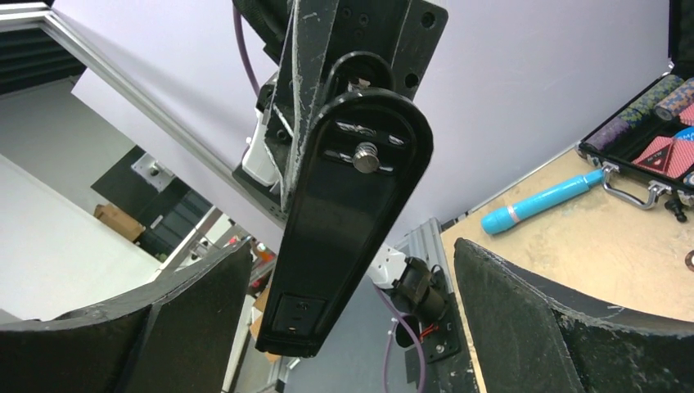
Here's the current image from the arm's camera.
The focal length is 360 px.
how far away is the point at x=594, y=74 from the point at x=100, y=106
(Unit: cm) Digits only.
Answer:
124
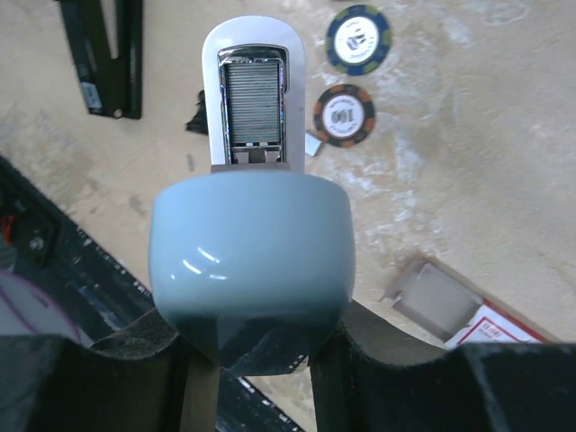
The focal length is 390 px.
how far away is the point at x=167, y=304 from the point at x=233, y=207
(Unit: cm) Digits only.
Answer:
2
